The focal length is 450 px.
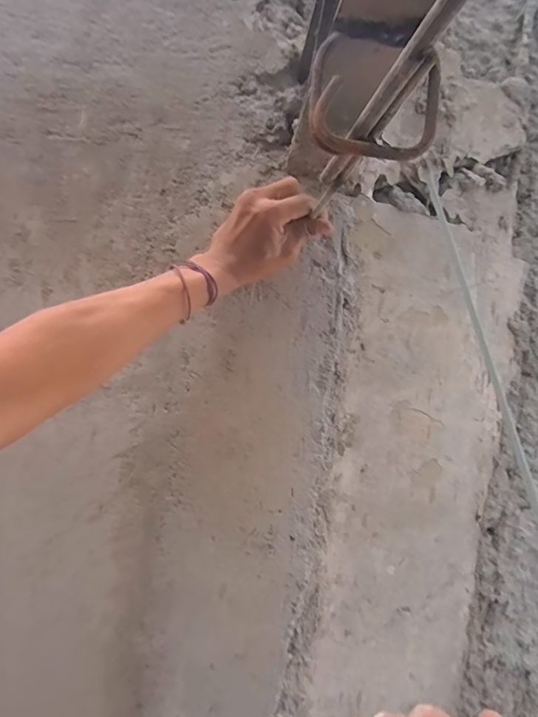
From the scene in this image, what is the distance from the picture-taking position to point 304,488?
502 millimetres

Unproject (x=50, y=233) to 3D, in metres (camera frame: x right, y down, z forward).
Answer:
(-0.230, -0.132, 0.471)

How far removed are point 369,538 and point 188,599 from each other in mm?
221

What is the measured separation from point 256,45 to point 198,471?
18.46 inches

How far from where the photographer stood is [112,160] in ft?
1.55

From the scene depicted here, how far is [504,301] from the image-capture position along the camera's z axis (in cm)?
62.1

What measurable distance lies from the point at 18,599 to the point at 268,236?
0.46 meters

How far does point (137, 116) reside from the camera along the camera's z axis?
476mm

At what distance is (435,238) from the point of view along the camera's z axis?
0.56 meters

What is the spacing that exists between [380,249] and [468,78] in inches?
10.01

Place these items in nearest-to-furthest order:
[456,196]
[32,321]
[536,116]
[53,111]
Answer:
[32,321] → [53,111] → [456,196] → [536,116]

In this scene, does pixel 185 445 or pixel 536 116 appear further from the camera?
pixel 536 116

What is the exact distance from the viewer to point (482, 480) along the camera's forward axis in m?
0.64

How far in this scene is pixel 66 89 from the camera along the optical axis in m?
0.47

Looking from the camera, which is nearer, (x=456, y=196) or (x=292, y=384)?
(x=292, y=384)

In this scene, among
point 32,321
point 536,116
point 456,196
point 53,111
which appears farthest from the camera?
point 536,116

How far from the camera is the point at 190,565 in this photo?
0.50 metres

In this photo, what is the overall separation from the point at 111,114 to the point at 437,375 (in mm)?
487

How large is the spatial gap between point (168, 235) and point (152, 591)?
1.279 feet

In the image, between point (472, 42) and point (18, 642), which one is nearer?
point (18, 642)

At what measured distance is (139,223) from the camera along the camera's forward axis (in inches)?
18.81

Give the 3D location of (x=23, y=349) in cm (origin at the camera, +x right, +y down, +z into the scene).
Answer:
(-16.9, -0.6, 30.9)

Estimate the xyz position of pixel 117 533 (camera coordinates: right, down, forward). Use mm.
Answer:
(-165, 190, 487)
